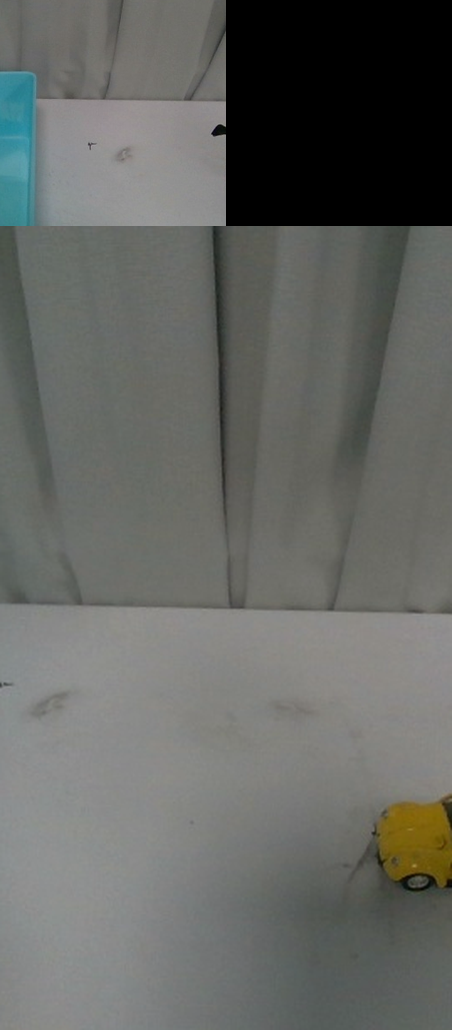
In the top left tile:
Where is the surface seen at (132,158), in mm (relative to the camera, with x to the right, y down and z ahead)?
(24, 59, 489)

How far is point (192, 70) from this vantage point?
567mm

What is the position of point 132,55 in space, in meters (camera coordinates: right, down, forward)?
(0.027, -0.086, 0.528)

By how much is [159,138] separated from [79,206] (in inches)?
6.76

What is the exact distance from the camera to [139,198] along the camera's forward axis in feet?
1.434

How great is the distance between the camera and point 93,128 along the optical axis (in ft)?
1.727

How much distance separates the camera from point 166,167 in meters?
0.484

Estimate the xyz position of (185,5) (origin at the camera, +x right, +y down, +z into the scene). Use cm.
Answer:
(9.6, -14.4, 48.3)

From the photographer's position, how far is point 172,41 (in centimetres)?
52.2

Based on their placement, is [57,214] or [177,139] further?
[177,139]

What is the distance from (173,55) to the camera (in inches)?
21.24

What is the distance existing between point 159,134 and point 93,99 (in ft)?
0.404

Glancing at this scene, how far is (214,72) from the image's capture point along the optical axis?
0.583 meters

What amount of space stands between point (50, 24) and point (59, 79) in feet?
0.333

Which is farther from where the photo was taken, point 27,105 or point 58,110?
point 58,110

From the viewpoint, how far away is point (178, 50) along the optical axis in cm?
53.4

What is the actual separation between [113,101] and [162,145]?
0.378ft

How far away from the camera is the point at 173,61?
0.548 m

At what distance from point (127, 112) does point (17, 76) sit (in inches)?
7.96

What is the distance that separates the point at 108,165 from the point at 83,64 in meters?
0.156
